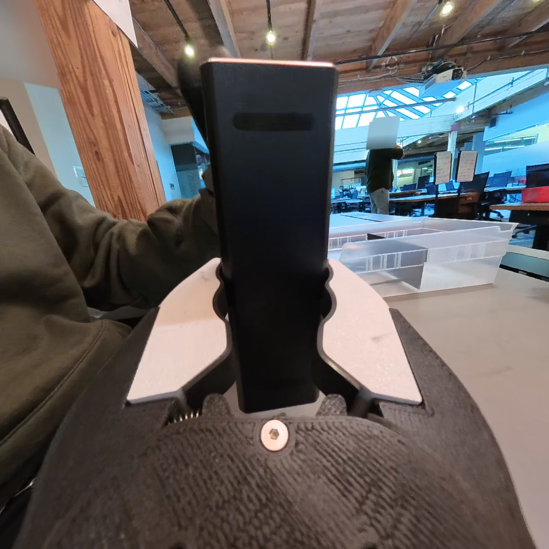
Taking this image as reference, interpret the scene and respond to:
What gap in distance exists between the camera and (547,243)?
6.055 ft

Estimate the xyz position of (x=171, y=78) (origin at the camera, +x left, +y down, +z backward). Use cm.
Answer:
(183.1, -346.8, -408.1)

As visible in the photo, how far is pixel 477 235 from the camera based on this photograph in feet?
1.181

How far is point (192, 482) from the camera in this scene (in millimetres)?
43

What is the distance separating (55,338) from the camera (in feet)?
0.766

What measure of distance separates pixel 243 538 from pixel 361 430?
0.029m

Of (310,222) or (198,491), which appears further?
(310,222)

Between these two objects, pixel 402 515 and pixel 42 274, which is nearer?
pixel 402 515

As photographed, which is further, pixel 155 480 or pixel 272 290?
pixel 272 290

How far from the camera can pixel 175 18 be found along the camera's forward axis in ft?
9.686

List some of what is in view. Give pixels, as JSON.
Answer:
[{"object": "clear plastic bin", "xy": [430, 255]}]

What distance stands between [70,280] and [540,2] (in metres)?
6.815

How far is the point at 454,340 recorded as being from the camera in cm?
26.2

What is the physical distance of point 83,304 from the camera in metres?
0.278

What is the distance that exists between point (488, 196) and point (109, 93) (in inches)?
222.51

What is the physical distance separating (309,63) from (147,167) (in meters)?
0.951

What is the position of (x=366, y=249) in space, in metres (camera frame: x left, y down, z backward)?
(-0.140, -0.039, -0.351)

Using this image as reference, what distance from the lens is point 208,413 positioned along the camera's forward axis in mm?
57
